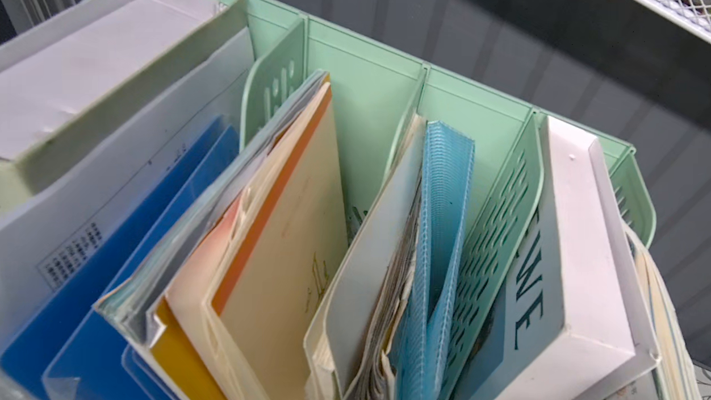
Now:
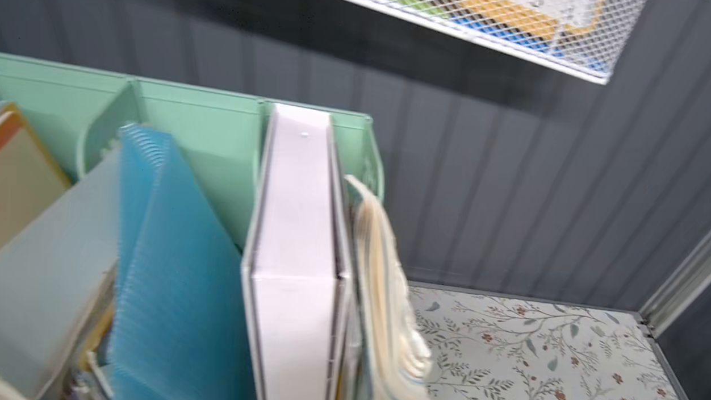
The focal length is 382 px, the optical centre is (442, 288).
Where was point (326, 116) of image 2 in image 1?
[593, 139]
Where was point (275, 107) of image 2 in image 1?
[547, 120]
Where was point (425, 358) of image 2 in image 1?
out of view
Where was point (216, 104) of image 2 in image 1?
[489, 104]
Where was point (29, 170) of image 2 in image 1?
[327, 141]
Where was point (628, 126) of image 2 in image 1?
out of view
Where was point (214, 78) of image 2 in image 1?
[448, 59]
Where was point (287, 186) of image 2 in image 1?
[573, 223]
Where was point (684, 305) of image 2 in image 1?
out of view
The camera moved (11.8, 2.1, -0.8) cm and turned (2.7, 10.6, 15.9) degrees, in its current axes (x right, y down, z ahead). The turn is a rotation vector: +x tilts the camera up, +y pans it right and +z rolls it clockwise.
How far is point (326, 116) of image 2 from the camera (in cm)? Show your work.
Match in image 1: (593, 139)
Lens distortion: small, but non-square pixels can throw off triangulation
Depth ≈ 30.2 cm
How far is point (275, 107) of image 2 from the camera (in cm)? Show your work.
Match in image 1: (547, 120)
Lens distortion: small, but non-square pixels can throw off triangulation
Depth ≈ 28.5 cm
